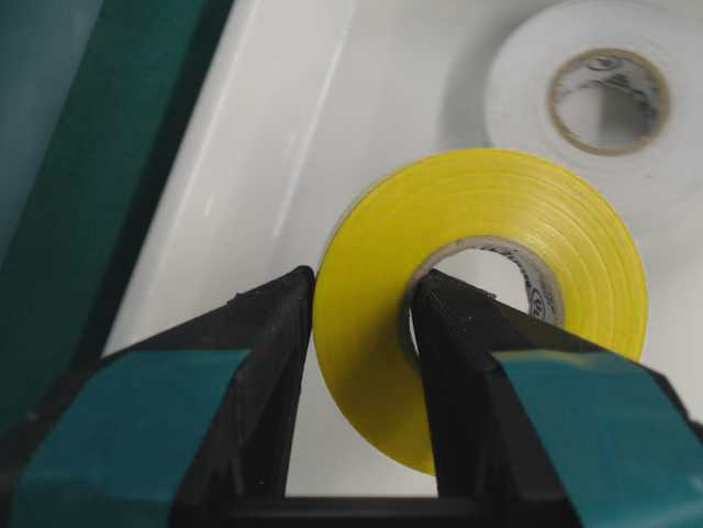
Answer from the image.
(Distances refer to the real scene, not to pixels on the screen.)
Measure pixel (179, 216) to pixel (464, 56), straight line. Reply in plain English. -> Roughly 116 mm.
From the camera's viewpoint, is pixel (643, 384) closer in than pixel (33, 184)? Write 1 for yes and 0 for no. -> 1
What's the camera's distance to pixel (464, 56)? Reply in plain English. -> About 249 mm from the camera.
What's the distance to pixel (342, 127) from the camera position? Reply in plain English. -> 253 mm from the camera.
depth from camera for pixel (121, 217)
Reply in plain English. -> Depth: 263 mm.
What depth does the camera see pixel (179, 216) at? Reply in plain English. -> It's 210 mm away.
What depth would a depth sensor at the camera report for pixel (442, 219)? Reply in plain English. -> Maybe 137 mm.
